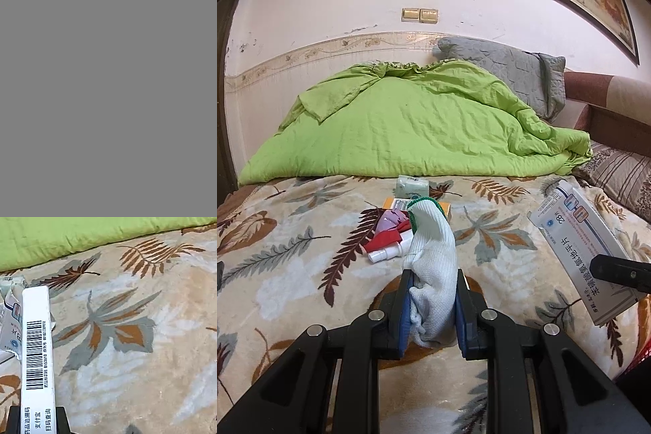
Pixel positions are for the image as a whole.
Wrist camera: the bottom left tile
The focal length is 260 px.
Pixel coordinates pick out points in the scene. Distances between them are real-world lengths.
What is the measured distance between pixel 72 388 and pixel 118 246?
1.124ft

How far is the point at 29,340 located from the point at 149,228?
45.0 cm

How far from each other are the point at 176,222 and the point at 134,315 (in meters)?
0.28

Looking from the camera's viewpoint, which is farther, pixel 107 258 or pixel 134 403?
pixel 107 258

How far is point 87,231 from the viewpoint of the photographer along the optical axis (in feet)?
1.73

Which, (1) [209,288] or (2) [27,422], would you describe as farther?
(1) [209,288]

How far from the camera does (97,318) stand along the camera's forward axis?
1.117ft

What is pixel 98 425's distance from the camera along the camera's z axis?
0.21 m

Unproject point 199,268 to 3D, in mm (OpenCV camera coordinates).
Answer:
(136, -82, 347)

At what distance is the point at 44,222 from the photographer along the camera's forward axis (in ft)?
1.80

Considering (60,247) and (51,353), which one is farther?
(60,247)

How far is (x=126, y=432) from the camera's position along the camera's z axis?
19.8 cm

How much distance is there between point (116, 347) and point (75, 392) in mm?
69

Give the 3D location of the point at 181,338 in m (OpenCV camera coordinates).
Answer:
(0.079, 0.013, 0.265)

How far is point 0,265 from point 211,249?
1.531 feet

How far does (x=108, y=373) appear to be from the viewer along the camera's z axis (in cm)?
25.8

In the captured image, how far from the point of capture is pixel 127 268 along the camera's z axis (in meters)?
0.42

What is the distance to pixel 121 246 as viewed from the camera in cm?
50.0

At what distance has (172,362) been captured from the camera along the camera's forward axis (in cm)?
24.5

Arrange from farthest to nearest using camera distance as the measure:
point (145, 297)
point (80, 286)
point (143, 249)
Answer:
1. point (143, 249)
2. point (80, 286)
3. point (145, 297)

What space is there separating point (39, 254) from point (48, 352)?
48.5 cm

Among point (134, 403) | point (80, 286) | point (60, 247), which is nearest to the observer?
point (134, 403)

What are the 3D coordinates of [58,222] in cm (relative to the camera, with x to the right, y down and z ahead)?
(-10.3, -24.0, 54.8)
